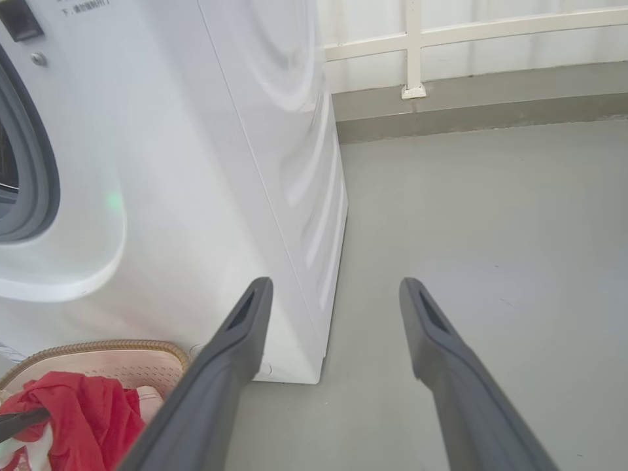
Is pixel (557, 204) nearer the camera than pixel (437, 107), or is it the reverse?
1: pixel (437, 107)
2: pixel (557, 204)
Answer:
2
Which has more distance from the camera: pixel (84, 40) or pixel (84, 274)?
1: pixel (84, 40)
2: pixel (84, 274)
Answer:
2
Report the depth value at pixel (412, 199).
1: 35.7 cm
2: 68.7 cm
3: 254.2 cm
4: 132.1 cm
Answer:
2
Depth to pixel (524, 373), please.
1: 19.5 cm
2: 38.2 cm
Answer:
2
How far do you reckon pixel (84, 274) is from pixel (437, 107)?
1: 82.5 cm
2: 175.1 cm
3: 371.6 cm
Answer:
1
How far from the camera would you say pixel (38, 320) is?
1: 39.8 cm
2: 19.7 cm
3: 9.8 cm
Answer:
1
How far apart, point to point, are pixel (524, 373) and pixel (557, 204)?
1: 8.2 cm
2: 81.8 cm
3: 37.9 cm
4: 17.6 cm
Answer:
3
